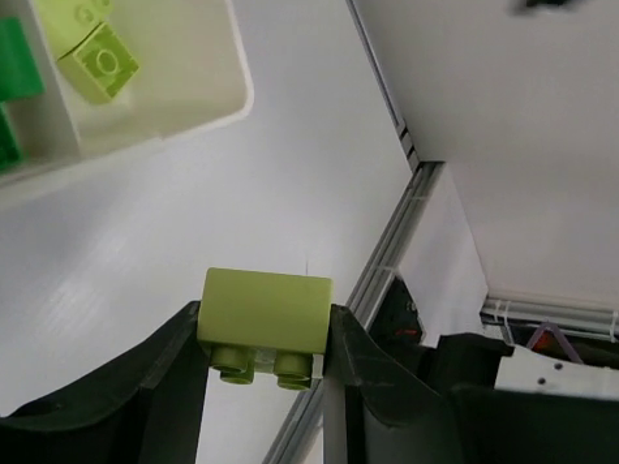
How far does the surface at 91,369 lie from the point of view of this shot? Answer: 301 mm or so.
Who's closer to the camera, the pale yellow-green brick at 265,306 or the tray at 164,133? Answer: The pale yellow-green brick is nearer.
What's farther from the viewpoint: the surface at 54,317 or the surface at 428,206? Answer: The surface at 428,206, I'd say.
